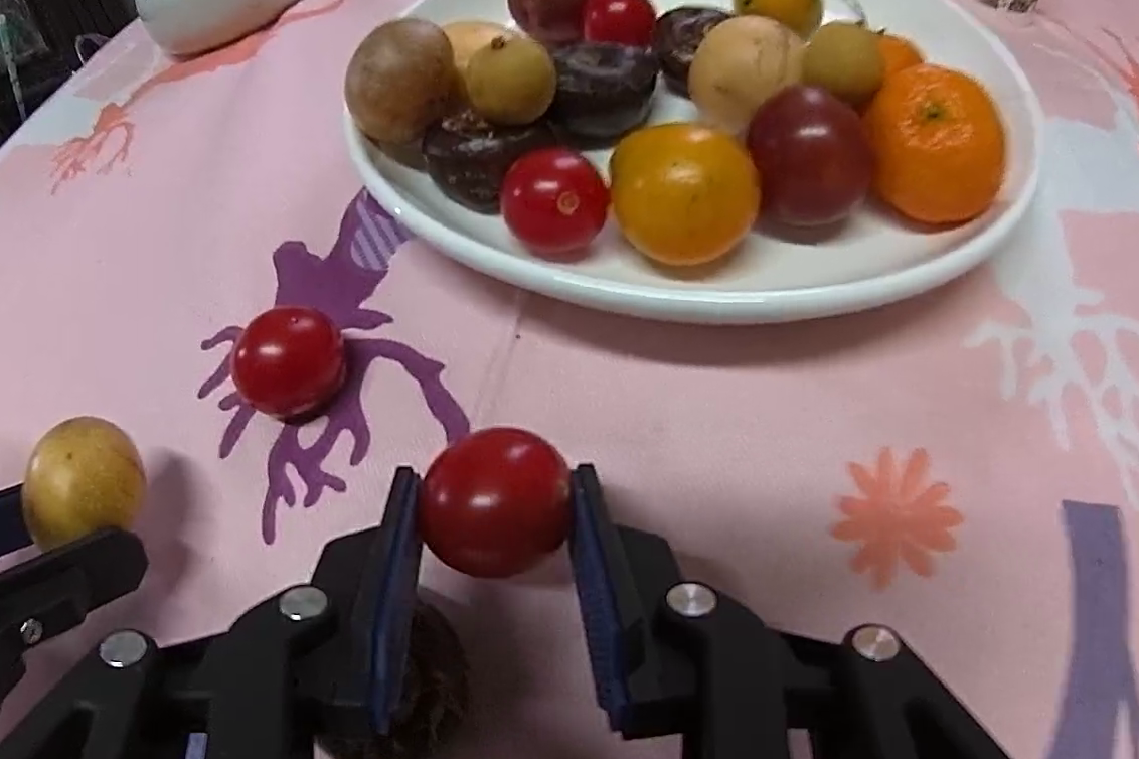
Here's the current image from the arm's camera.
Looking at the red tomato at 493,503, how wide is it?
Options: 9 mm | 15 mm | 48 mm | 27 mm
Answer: 27 mm
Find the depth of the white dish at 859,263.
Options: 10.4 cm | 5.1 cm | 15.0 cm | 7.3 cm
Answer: 15.0 cm
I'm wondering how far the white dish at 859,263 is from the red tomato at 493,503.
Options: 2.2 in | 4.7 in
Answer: 4.7 in
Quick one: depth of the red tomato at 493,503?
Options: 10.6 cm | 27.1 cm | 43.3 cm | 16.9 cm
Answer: 10.6 cm
